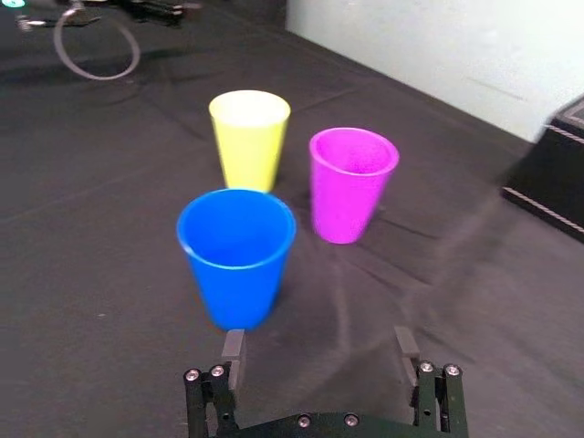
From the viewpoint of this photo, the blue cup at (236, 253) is 26.1 cm away.
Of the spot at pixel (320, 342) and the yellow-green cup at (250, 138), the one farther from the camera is the yellow-green cup at (250, 138).
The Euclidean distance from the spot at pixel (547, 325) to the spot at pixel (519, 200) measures 14.8 cm.
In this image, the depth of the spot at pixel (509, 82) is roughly 70.3 cm.
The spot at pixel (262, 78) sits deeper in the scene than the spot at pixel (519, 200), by 16.7 cm.
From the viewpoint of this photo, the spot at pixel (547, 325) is 27.4 cm away.
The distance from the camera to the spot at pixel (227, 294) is 20.4 cm.
